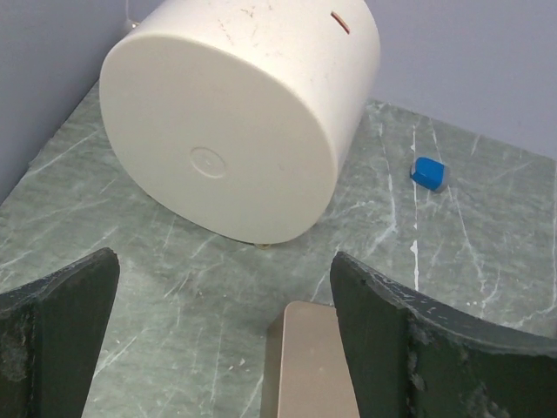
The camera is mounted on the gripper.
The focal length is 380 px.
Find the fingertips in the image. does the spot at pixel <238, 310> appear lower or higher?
lower
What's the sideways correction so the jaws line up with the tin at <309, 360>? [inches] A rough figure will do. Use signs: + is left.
-3
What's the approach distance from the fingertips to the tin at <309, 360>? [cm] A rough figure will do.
3
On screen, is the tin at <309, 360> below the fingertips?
yes
